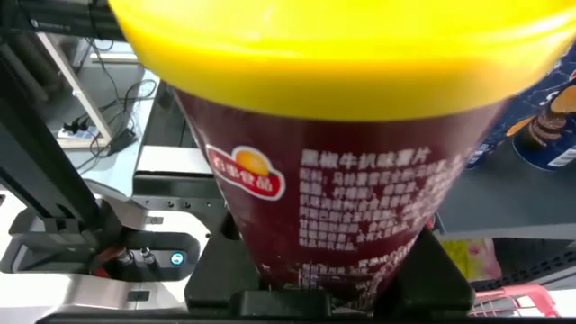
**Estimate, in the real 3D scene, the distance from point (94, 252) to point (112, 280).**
2.0 in

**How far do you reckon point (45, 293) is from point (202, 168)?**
9.4 in

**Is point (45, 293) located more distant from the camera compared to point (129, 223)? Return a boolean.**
False

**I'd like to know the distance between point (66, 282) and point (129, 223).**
3.7 in

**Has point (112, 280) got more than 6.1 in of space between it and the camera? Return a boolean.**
True

